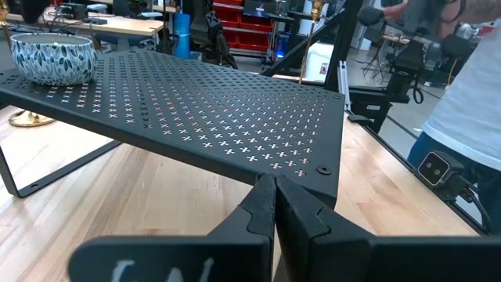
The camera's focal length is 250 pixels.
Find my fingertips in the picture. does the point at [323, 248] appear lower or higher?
The point at [323, 248] is lower in the picture.
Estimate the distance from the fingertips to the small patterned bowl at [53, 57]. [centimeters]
I'd put it at 22.0 cm.
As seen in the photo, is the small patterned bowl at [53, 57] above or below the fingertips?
In the photo, the small patterned bowl at [53, 57] is above the fingertips.
